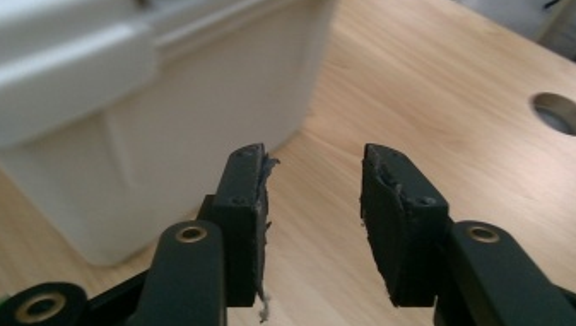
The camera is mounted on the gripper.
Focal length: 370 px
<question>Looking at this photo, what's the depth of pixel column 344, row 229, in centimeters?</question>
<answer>About 21.6 cm from the camera.</answer>
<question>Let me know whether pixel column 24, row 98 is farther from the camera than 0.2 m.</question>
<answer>no</answer>
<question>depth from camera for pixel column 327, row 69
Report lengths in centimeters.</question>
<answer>Maybe 30.0 cm.</answer>
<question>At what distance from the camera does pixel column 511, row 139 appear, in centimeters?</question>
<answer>27.6 cm, roughly.</answer>
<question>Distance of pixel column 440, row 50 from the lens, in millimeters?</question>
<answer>About 333 mm from the camera.</answer>
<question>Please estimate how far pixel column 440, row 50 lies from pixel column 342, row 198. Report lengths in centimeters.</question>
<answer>I get 19.2 cm.</answer>
